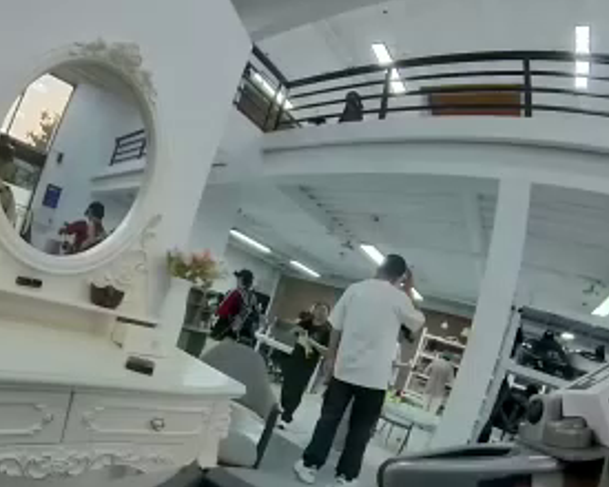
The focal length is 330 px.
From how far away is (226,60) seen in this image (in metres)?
1.28

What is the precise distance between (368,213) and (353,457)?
3.04m

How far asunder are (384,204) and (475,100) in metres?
1.44

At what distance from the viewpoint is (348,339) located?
7.376 feet

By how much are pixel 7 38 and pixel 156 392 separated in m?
0.99

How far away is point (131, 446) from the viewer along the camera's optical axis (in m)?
0.57

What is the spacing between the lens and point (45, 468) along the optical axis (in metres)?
0.41

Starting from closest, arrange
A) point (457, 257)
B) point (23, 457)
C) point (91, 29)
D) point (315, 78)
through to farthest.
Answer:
point (23, 457)
point (91, 29)
point (315, 78)
point (457, 257)

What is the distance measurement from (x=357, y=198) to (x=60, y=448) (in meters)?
3.93

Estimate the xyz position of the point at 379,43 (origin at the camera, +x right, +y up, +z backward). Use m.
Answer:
(0.940, 2.278, -3.793)

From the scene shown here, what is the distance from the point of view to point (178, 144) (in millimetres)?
1103

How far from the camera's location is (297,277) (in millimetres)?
5277

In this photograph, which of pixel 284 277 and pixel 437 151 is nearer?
pixel 437 151

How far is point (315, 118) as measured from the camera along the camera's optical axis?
13.140ft

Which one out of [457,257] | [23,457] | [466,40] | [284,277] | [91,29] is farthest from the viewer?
[284,277]

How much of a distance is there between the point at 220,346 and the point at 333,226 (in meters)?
3.55

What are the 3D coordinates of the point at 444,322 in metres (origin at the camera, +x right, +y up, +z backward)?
(2.434, -1.269, -5.776)

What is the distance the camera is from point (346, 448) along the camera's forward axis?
2010mm

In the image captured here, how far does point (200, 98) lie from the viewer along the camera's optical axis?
46.12 inches

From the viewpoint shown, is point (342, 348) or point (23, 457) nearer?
point (23, 457)

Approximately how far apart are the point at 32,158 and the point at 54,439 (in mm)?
727

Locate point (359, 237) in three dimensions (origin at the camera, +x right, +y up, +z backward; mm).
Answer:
(805, 86, -5080)
